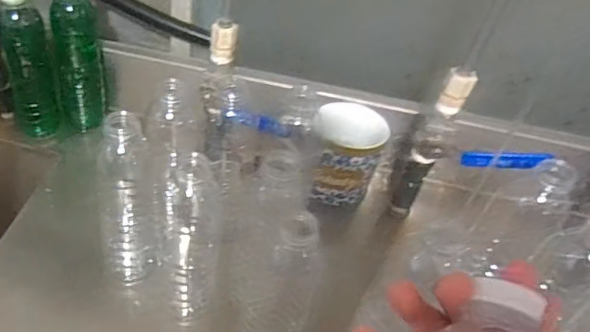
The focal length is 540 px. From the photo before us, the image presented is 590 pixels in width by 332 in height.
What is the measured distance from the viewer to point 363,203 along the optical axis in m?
0.744

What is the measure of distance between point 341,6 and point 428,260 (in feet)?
1.552

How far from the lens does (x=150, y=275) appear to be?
1.894 feet

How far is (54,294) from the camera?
607mm

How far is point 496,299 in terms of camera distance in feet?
0.853

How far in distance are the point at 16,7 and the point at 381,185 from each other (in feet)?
1.667

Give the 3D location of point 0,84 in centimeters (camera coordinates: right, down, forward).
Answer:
(-39.9, -11.2, 67.6)

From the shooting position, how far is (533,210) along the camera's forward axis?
1.732 feet

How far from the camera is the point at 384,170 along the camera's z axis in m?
0.777

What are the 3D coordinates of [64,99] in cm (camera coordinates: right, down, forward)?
(-31.6, -9.1, 69.9)

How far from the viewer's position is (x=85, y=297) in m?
0.635

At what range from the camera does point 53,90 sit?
26.74 inches

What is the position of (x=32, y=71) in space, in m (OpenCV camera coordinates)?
(-0.336, -0.121, 0.648)

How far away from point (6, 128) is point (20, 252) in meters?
0.228

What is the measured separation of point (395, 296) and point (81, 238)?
504mm

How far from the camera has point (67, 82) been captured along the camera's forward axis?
686 mm

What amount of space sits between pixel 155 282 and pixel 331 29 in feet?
1.491
